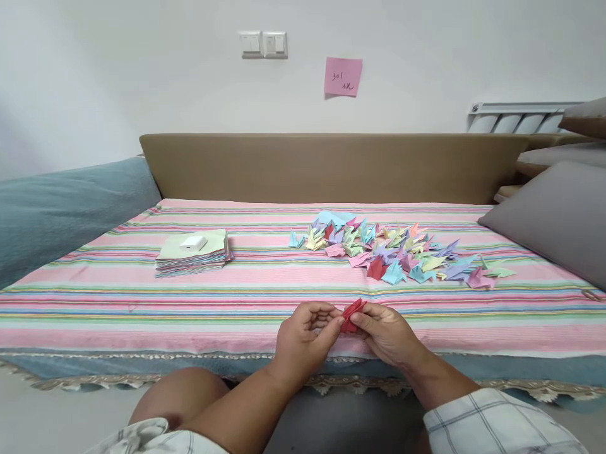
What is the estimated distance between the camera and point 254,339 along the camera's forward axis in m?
0.346

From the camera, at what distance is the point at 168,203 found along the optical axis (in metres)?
0.910

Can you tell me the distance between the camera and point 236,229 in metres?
0.674

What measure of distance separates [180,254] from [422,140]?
104.8 centimetres

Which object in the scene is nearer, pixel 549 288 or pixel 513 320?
pixel 513 320

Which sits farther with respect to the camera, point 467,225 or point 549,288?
point 467,225

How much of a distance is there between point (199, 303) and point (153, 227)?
0.492m

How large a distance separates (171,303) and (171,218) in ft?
1.624

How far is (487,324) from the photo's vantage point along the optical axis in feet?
1.091

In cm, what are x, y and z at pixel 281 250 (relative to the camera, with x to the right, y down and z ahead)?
(-5.8, 8.5, 55.8)

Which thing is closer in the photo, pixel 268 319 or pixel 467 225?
pixel 268 319

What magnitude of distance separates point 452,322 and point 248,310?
362 mm

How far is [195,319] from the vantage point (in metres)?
0.368

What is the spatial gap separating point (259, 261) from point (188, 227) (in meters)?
0.359

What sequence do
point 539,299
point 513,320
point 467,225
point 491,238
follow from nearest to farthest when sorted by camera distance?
point 513,320
point 539,299
point 491,238
point 467,225

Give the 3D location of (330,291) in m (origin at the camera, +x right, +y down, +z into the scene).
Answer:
(0.058, 0.181, 0.418)

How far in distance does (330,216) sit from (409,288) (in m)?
0.392

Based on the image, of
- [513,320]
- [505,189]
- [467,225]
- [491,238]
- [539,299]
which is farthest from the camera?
[505,189]

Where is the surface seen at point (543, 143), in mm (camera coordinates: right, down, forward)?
(958, -440, 762)

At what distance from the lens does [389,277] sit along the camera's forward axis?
425 mm

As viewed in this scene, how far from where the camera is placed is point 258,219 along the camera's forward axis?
0.739 meters

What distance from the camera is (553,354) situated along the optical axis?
306 mm

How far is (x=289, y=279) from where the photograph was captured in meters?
0.441
